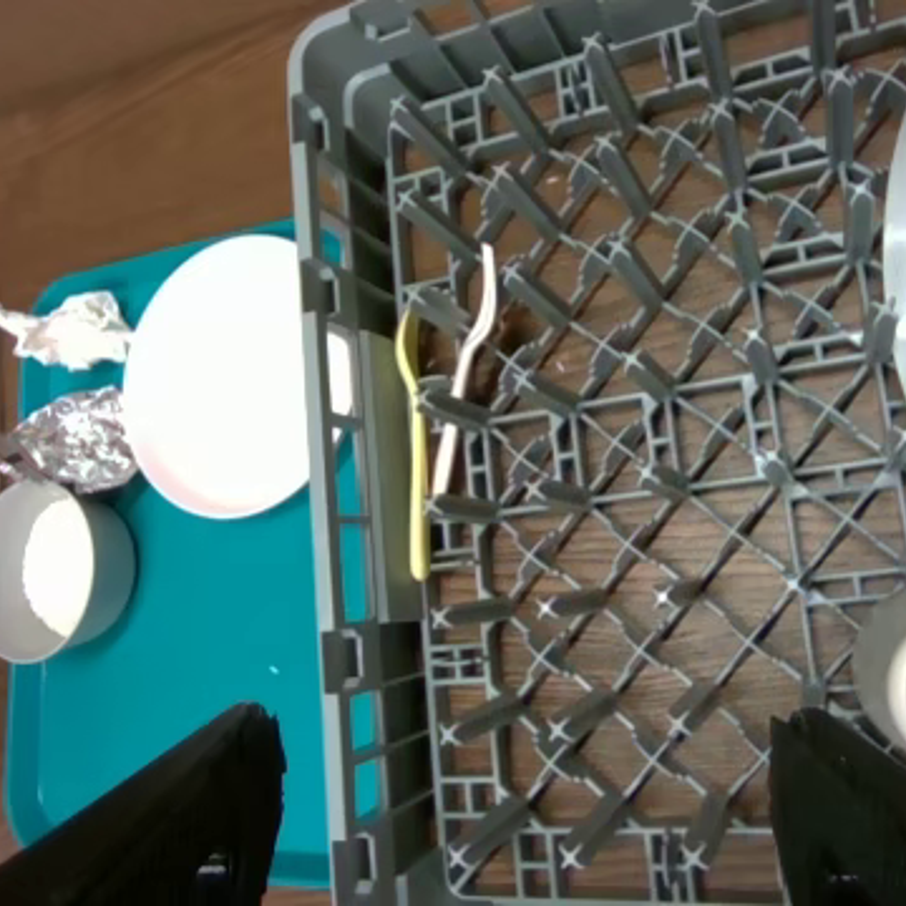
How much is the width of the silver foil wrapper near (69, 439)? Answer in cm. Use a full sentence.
Measured across, the silver foil wrapper near (69, 439) comes to 6.7 cm.
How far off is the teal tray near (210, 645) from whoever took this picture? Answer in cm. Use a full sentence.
The distance between the lens and the teal tray near (210, 645) is 53.0 cm.
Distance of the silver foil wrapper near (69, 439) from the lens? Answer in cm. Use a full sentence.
In this image, the depth of the silver foil wrapper near (69, 439) is roughly 56.0 cm.
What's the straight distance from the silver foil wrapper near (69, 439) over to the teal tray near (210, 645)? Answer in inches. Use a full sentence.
The distance of the silver foil wrapper near (69, 439) from the teal tray near (210, 645) is about 6.9 in.
